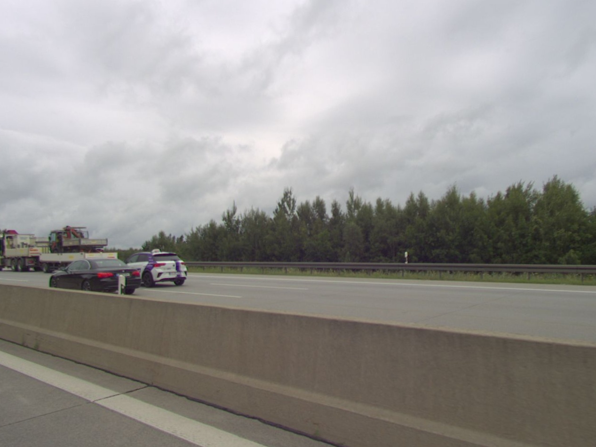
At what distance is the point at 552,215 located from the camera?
5094 centimetres

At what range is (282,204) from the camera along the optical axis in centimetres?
7996

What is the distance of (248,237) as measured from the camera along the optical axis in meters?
79.0

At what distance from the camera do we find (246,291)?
60.0ft

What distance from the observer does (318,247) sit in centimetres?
6867

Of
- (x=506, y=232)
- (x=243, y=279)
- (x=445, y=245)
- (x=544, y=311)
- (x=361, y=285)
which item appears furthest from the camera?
(x=445, y=245)

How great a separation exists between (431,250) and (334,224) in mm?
20527

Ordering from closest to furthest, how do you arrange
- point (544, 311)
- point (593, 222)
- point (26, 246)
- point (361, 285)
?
point (544, 311) < point (361, 285) < point (26, 246) < point (593, 222)

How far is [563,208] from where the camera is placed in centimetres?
4966

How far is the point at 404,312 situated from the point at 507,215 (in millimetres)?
48474

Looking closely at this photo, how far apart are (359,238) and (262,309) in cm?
5256

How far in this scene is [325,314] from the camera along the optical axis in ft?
37.3

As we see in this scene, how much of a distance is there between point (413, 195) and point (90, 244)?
45.1m

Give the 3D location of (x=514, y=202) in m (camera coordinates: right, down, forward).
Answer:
(25.05, -2.38, 54.01)

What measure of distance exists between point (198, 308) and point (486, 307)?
7.70m

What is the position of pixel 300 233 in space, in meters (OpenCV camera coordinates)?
(0.48, 1.56, 74.55)

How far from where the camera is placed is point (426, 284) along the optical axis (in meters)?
19.7

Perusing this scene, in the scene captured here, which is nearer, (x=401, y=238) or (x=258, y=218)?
(x=401, y=238)

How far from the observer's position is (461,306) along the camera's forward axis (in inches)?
477

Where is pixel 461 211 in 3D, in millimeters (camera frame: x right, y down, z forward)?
(19285, -1329, 55137)

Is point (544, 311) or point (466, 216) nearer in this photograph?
point (544, 311)

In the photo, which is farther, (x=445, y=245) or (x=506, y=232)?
(x=445, y=245)

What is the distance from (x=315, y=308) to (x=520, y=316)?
4.96 m
